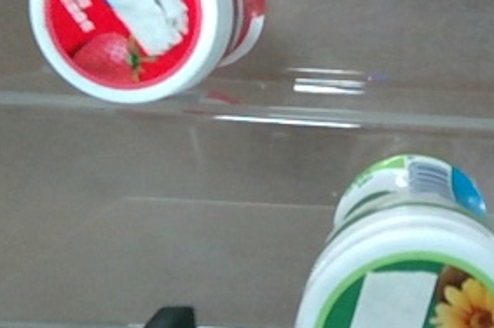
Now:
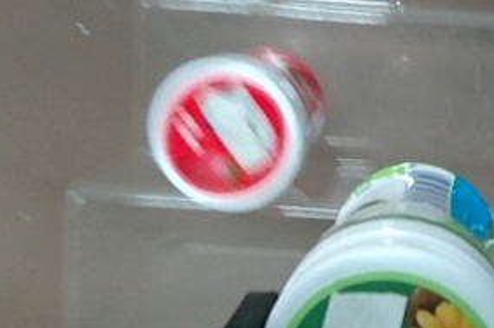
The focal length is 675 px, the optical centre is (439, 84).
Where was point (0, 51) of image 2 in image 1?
out of view
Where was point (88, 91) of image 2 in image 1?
[5, 16]
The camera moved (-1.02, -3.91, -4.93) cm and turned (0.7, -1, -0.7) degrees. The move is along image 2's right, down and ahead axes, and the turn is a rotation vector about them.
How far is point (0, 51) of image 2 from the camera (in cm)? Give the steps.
Match in image 1: out of view, so can't triangulate
Depth ≈ 40.4 cm
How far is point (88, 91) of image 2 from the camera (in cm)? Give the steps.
Match in image 1: (5, 16)
Lens distortion: too large to triangulate
Depth ≈ 40.9 cm
